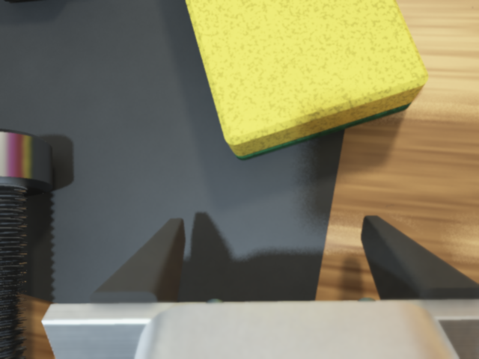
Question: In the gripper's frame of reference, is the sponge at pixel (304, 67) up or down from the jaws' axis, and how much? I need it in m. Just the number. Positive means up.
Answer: 0.050

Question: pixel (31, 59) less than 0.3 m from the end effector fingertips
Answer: yes

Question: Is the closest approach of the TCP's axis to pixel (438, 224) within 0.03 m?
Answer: no

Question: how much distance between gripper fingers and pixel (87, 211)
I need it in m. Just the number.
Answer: 0.083

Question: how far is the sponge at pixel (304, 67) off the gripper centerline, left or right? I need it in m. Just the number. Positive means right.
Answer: 0.011

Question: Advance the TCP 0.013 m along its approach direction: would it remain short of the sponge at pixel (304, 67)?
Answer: yes

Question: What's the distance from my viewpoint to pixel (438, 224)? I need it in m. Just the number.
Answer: 0.145

